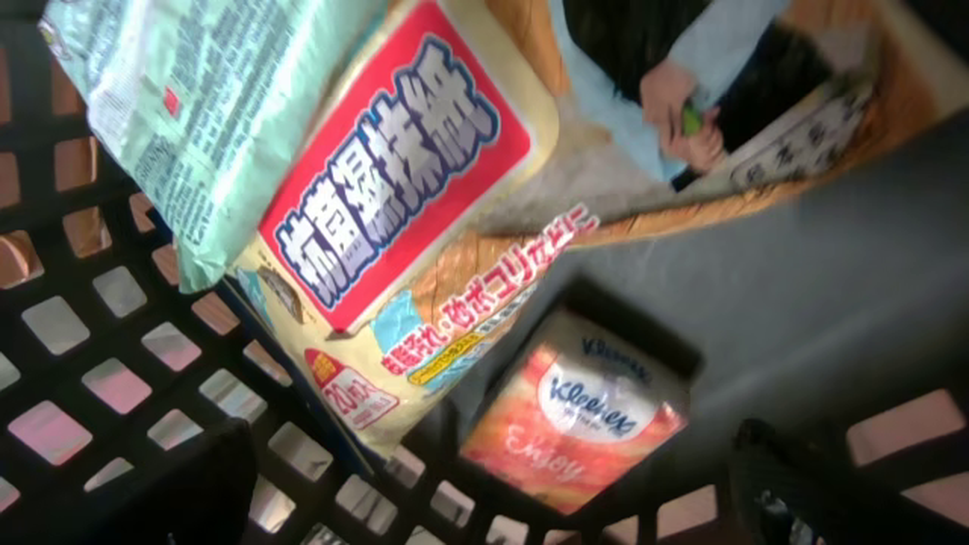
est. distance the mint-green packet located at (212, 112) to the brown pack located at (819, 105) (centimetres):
12.0
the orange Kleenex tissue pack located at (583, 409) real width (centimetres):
5.3
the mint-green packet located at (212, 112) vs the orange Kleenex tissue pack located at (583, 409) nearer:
mint-green packet
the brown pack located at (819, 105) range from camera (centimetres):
8.4
